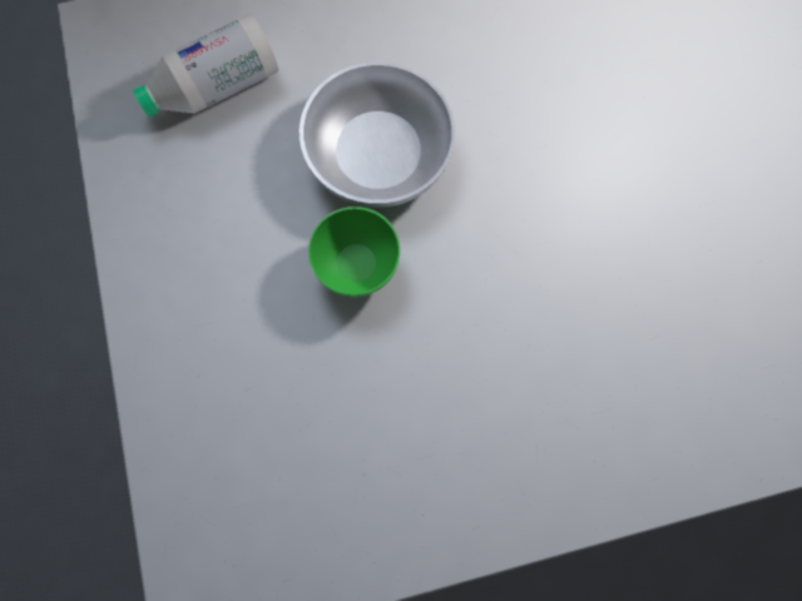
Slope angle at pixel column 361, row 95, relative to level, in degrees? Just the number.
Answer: 38
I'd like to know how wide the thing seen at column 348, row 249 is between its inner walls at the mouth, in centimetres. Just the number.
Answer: 8
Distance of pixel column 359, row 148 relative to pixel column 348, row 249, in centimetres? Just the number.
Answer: 11
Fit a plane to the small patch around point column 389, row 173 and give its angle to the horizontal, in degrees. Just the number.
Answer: 0
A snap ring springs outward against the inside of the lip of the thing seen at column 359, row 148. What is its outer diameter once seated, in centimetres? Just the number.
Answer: 15
